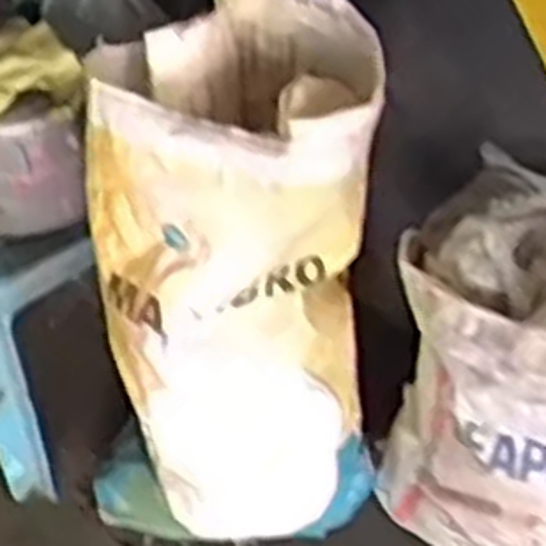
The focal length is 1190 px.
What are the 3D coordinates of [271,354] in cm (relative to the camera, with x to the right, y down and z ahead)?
(-0.2, 10.4, 153.5)

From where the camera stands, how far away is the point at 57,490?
1.87 meters

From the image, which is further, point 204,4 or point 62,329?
point 62,329

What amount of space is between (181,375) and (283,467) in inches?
8.72

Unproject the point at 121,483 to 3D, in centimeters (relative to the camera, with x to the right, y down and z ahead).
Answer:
(-22.2, 30.8, 177.1)

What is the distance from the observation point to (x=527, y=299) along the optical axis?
1.40 m

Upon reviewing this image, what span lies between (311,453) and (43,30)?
2.238 feet

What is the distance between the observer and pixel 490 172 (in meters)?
1.47

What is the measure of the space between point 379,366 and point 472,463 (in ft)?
1.41

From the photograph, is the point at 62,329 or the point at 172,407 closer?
the point at 172,407

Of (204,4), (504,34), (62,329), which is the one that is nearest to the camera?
(504,34)

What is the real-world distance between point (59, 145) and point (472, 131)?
1.809 feet

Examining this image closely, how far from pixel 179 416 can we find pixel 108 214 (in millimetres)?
273

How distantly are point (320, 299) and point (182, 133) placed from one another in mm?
333

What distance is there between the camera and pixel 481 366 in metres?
1.38

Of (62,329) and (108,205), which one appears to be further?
(62,329)

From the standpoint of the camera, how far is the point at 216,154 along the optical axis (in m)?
1.35

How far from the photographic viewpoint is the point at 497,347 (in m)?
1.37

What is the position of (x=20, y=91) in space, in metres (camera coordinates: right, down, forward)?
(-0.336, -0.243, 1.609)

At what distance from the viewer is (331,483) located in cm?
166.2

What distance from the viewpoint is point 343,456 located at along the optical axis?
1.68 m

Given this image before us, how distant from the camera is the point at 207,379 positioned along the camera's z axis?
150.8cm

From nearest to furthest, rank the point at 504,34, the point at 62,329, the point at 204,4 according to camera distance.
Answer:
the point at 504,34 → the point at 204,4 → the point at 62,329
